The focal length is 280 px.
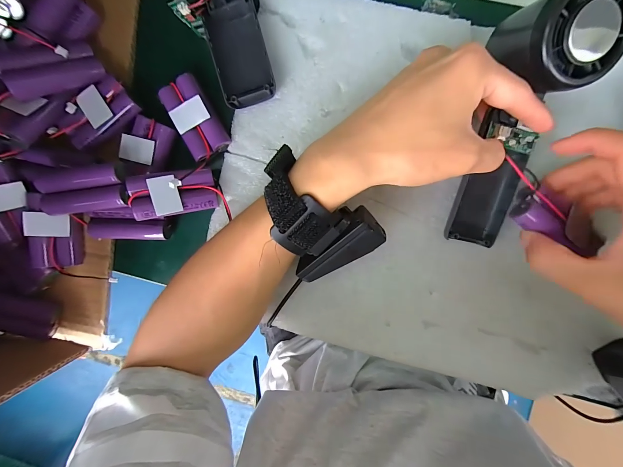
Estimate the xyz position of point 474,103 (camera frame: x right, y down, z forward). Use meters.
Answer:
(0.088, -0.070, 0.150)

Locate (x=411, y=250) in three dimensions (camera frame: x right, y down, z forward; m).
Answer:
(0.086, 0.015, 0.237)

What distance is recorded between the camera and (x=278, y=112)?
23.4 cm

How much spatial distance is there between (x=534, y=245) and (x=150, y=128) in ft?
1.012

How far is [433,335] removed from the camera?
23.7 centimetres

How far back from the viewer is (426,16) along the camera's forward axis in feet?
0.711

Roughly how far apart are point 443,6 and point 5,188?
1.268ft

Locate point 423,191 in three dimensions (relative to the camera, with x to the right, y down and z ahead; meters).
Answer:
(0.093, -0.035, 0.231)

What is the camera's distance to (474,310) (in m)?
0.235

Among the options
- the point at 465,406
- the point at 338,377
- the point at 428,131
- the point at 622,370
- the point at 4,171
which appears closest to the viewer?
the point at 428,131

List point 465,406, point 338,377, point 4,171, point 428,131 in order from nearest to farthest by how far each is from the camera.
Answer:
1. point 428,131
2. point 4,171
3. point 465,406
4. point 338,377

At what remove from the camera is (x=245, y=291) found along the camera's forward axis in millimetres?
190

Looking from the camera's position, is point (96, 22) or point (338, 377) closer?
point (96, 22)

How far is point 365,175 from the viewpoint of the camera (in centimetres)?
15.5

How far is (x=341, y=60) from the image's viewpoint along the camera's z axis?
225mm

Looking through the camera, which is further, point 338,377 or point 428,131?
point 338,377

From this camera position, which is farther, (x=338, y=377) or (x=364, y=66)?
(x=338, y=377)

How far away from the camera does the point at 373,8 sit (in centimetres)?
21.7

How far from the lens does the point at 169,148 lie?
0.245 meters

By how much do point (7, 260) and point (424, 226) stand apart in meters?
0.365

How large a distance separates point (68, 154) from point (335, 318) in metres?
0.270

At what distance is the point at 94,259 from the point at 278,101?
0.228m

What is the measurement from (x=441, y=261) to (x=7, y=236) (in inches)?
14.57
